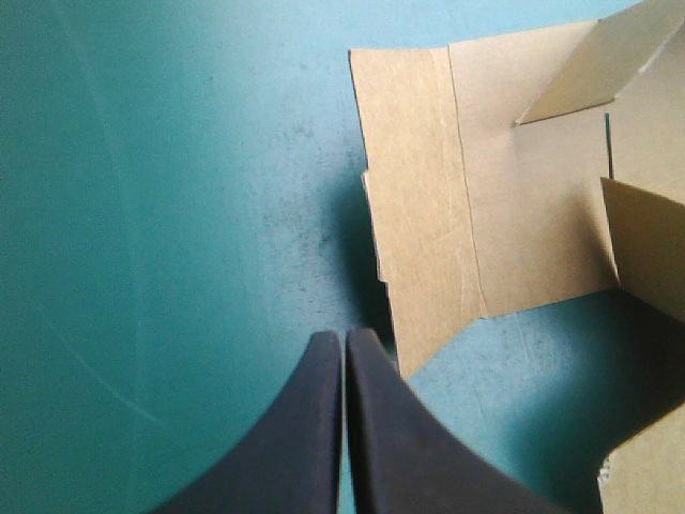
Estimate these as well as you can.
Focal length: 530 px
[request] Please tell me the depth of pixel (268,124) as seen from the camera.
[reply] Its depth is about 36.6 cm.
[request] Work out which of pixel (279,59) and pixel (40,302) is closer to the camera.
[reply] Pixel (40,302), it seems.
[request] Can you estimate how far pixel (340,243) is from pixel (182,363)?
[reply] That's roughly 12.5 cm.
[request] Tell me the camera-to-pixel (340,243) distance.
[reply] I'd say 35.5 cm.
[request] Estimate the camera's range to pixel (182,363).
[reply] Maybe 32.8 cm.
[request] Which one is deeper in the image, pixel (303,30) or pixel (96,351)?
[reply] Looks like pixel (303,30).
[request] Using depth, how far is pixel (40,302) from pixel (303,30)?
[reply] 25.2 cm
